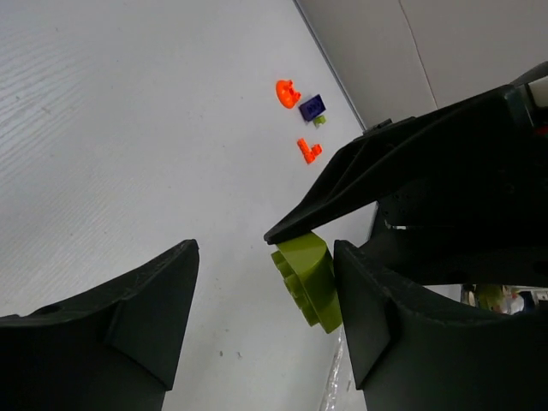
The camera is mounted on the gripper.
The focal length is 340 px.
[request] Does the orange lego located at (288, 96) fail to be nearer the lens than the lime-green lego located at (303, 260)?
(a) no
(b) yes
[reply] b
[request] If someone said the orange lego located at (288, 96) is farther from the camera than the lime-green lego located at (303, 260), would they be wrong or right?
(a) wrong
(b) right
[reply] b
